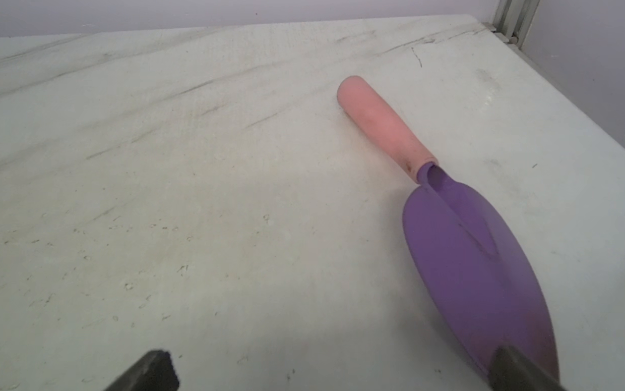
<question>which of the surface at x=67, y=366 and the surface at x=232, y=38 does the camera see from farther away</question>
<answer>The surface at x=232, y=38.</answer>
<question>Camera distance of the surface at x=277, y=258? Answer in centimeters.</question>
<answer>~18.3 centimetres.</answer>
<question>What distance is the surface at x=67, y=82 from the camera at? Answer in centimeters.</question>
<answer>~29.5 centimetres.</answer>
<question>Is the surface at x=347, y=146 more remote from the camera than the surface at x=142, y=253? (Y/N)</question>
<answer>Y.</answer>
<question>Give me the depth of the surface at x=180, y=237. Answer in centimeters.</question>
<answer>~19.2 centimetres.</answer>
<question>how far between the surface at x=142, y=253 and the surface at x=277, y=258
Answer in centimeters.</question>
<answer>~7.1 centimetres.</answer>
